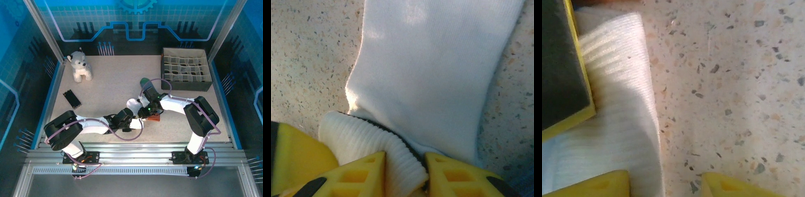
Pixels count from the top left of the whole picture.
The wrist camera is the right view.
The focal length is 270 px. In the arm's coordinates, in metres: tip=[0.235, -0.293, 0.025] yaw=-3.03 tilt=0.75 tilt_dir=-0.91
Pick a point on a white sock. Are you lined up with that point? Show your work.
White sock: at (625, 129)
Going straight down, the gripper lands at: (680, 179)
Error right in the image ≈ -0.015 m
Error up in the image ≈ 0.020 m
Image right, in the arm's axes = (cos(yaw), sin(yaw)) = (cos(-3.03), sin(-3.03)) = (-0.994, -0.111)
Image up, in the arm's axes = (-sin(yaw), cos(yaw)) = (0.111, -0.994)
Move = error right · image right + error up · image up = -0.015 · (-0.994, -0.111) + 0.020 · (0.111, -0.994) = (0.017, -0.018) m
Goal = tip + move = (0.235, -0.293) + (0.017, -0.018) = (0.252, -0.311) m
Distance to move = √(0.017² + (-0.018)²) = 0.025 m
Lined up (within 0.02 m)? 0.025 ≥ 0.02, so no
